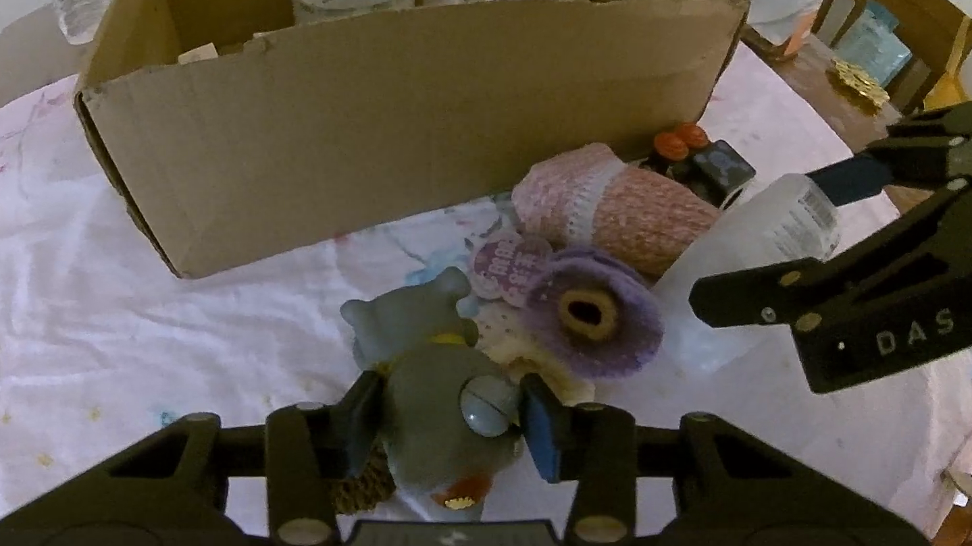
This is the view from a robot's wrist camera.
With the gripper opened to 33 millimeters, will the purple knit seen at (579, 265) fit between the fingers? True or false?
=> false
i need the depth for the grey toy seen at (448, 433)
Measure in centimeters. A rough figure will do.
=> approx. 12 centimeters
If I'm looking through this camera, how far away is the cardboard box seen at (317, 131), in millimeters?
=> approx. 170 millimeters
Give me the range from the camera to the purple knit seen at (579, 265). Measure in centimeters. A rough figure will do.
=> approx. 17 centimeters
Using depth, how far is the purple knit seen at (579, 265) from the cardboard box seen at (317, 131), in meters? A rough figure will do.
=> approx. 0.10 meters
